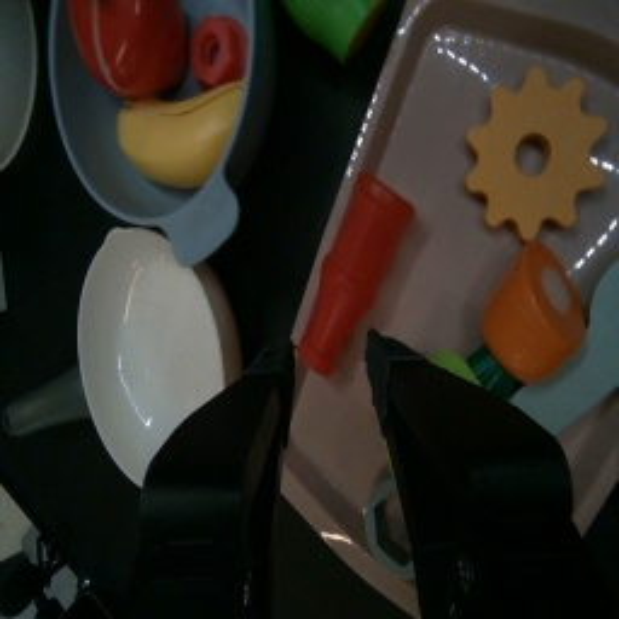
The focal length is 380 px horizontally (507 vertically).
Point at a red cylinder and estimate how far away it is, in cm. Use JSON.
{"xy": [363, 274], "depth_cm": 19.1}
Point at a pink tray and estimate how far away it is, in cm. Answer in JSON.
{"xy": [446, 73], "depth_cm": 19.5}
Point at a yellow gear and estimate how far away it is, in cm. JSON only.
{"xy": [533, 151], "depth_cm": 18.5}
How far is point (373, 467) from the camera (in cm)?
22.8
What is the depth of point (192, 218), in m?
0.189
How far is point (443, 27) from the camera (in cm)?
19.3
